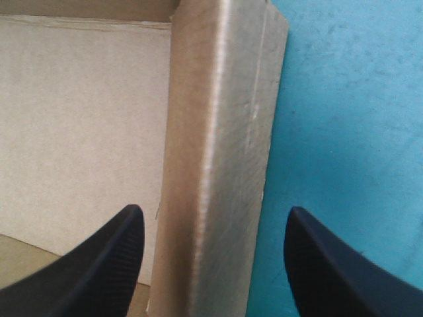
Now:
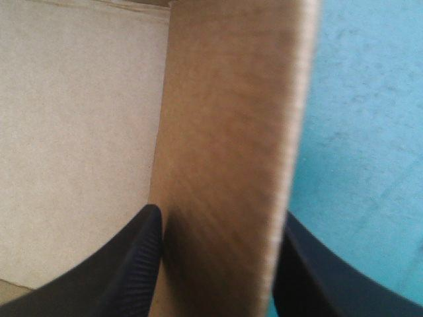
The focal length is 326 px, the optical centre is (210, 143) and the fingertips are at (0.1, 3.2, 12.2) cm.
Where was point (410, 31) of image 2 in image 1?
[396, 20]
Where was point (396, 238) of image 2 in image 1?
[398, 213]
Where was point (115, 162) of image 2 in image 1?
[147, 155]
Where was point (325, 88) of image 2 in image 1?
[320, 77]
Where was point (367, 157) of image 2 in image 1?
[363, 137]
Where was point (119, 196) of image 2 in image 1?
[151, 183]
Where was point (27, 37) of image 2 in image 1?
[81, 59]
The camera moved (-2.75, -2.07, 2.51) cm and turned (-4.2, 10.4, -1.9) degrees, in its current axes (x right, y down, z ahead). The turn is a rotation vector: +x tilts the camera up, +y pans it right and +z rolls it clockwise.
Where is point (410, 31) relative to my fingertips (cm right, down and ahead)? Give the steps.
Same point in image 1: (396, 20)
Lens distortion: small
Without the rotation = (396, 20) rotated by (4.2, -10.4, 1.9) degrees = (332, 8)
Shift in x = 332 − 410 = -78 px
Pixels from centre = 332 − 210 = 122 px
Depth = (focal length × move right − pixels from centre × move ahead) / shift = (326 × (-2.75) − 122 × 2.51) / (-78) = (-896.5 − 306.22) / (-78) = -1202.72 / (-78) = 15.4 cm
Right of the camera = (x − centre x) × depth / focal length = (410 − 210) × 15.4 / 326 = 9.4 cm
Down from the camera = (y − centre y) × depth / focal length = (31 − 143) × 15.4 / 326 = -5.3 cm
From the fingertips = (right, down, depth) − fingertips = (9.4, -5.3, 15.4) − (0.1, 3.2, 12.2) = (9.3, -8.5, 3.2) cm
Between the fingers? no
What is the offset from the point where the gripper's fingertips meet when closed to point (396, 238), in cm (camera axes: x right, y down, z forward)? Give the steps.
Same point in image 1: (398, 213)
Lens distortion: small
Without the rotation = (398, 213) rotated by (4.2, -10.4, 1.9) degrees = (322, 188)
Shift in x = 322 − 396 = -74 px
Pixels from centre = 322 − 210 = 112 px
Depth = (focal length × move right − pixels from centre × move ahead) / shift = (326 × (-2.75) − 112 × 2.51) / (-74) = (-896.5 − 281.12) / (-74) = -1177.62 / (-74) = 15.9 cm
Right of the camera = (x − centre x) × depth / focal length = (396 − 210) × 15.9 / 326 = 9.1 cm
Down from the camera = (y − centre y) × depth / focal length = (238 − 143) × 15.9 / 326 = 4.6 cm
From the fingertips = (right, down, depth) − fingertips = (9.1, 4.6, 15.9) − (0.1, 3.2, 12.2) = (9.0, 1.4, 3.7) cm
Between the fingers? no
